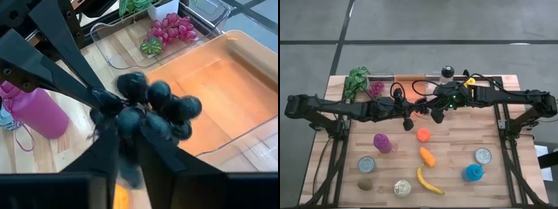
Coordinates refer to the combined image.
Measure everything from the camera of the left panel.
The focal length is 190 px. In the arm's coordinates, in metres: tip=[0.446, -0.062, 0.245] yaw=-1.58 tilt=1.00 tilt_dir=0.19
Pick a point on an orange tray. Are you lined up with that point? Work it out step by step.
Orange tray: at (230, 93)
Going straight down, the gripper lands at: (130, 135)
Error right in the picture: about 0.155 m
Error up in the picture: about 0.181 m
Picture right, in the arm's axes = (cos(yaw), sin(yaw)) = (cos(-1.58), sin(-1.58)) = (-0.009, -1.000)
Picture up, in the arm's axes = (-sin(yaw), cos(yaw)) = (1.000, -0.009)
Move = error right * picture right + error up * picture up = 0.155 * (-0.009, -1.000) + 0.181 * (1.000, -0.009) = (0.180, -0.157) m
Target = tip + move = (0.446, -0.062) + (0.180, -0.157) = (0.626, -0.219) m
Length of the move = sqrt(0.180^2 + (-0.157)^2) = 0.239 m
Lined up (within 0.02 m)? 0.239 >= 0.02, so no
